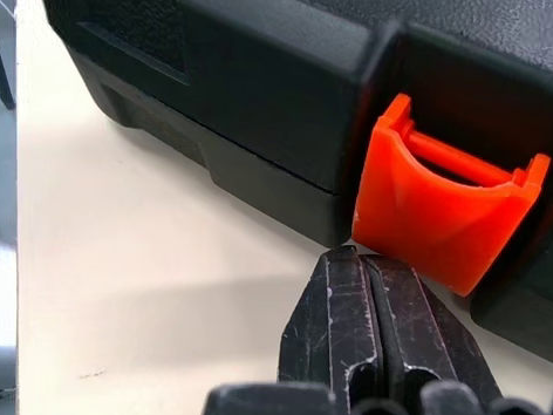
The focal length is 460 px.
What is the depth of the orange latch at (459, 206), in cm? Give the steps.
True size ≈ 2.6 cm
Edge pixels: (365, 165), (514, 230)
Apparent size = √((514 - 365)² + (230 - 165)²) = 163 px
Distance from the camera = focal length · true size / apparent size = 460 · 2.6 / 163 = 7.3 cm
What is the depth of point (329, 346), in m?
0.063
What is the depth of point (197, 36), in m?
0.082
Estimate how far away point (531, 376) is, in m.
0.097
